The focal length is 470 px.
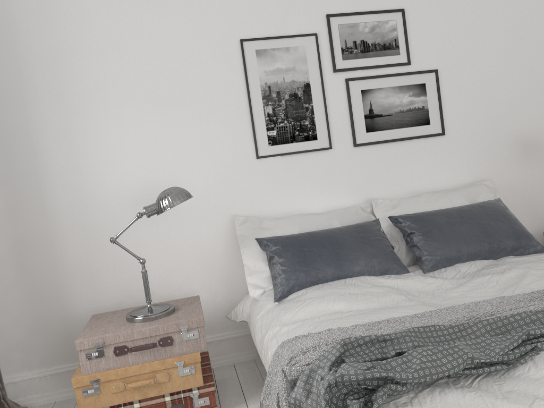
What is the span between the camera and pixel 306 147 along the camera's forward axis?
3296mm

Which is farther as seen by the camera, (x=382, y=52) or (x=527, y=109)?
(x=527, y=109)

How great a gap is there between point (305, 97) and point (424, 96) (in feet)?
2.97

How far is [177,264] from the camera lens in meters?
3.15

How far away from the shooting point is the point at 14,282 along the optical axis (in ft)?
9.71

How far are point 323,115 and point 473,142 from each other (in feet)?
3.92

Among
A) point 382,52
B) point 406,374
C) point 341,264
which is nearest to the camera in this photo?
point 406,374

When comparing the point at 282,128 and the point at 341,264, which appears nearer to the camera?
the point at 341,264

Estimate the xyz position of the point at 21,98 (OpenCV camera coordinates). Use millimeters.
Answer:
(-1559, -656, 2932)

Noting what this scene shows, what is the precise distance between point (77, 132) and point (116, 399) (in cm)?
163

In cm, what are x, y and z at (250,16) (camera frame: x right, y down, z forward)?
(-15, -127, 320)

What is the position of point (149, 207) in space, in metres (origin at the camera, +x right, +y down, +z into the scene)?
(-0.68, 0.02, 2.61)

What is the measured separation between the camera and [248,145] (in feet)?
10.6

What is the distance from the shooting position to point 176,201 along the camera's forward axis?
100 inches

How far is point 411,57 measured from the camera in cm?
344

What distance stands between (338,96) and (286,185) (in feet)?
2.42

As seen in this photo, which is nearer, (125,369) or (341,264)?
(125,369)

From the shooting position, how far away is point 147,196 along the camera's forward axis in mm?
3102

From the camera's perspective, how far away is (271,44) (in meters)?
3.22

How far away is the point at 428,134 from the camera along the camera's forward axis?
11.4 ft

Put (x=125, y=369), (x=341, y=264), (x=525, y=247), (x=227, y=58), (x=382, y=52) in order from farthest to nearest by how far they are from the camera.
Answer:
1. (x=382, y=52)
2. (x=227, y=58)
3. (x=525, y=247)
4. (x=341, y=264)
5. (x=125, y=369)

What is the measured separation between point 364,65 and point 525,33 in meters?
1.35

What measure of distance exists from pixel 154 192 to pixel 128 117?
0.51m
